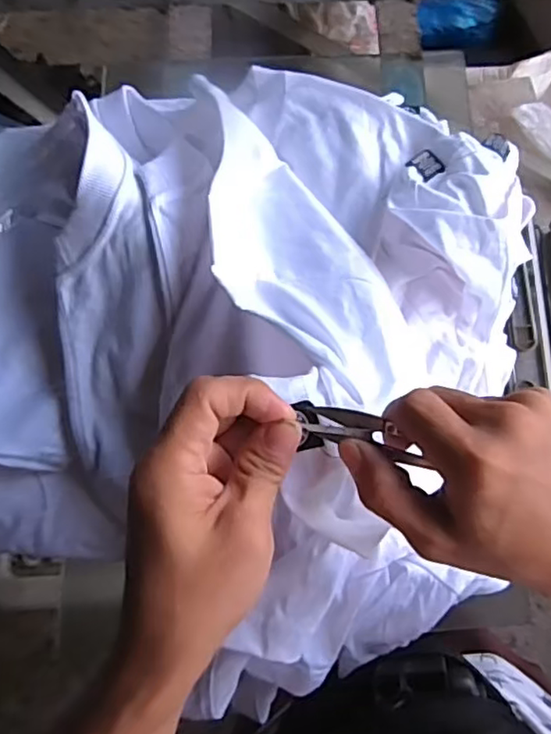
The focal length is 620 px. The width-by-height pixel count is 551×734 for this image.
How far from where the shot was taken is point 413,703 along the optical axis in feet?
1.470

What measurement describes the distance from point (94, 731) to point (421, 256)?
14.71 inches

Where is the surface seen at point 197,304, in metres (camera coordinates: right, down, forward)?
(-0.051, -0.047, 0.484)

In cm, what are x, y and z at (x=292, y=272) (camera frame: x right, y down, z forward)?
(1.8, -7.1, 47.5)

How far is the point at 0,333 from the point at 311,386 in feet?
1.066

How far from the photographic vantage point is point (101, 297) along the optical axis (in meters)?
0.507

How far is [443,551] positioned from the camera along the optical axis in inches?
10.44

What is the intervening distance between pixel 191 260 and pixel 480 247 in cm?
21.7

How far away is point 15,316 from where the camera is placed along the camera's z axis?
21.97 inches

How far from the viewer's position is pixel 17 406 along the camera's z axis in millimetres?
527

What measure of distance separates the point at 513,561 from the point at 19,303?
0.453m

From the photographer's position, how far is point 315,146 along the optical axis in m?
0.521

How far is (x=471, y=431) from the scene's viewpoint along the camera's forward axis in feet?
0.826

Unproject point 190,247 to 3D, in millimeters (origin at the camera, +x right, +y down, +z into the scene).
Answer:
(-58, -91, 490)

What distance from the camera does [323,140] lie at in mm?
519

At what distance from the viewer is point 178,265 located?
484 mm
